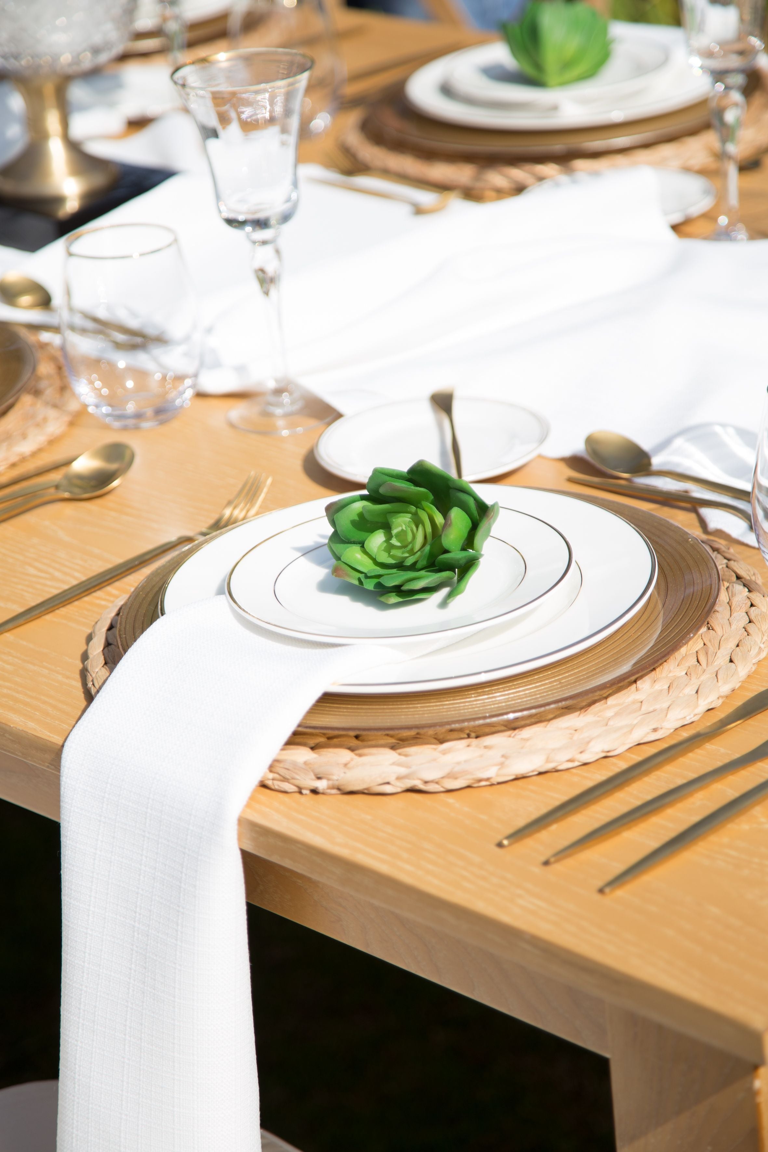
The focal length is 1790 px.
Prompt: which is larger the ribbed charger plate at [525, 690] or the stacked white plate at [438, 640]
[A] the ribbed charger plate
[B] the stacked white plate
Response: A

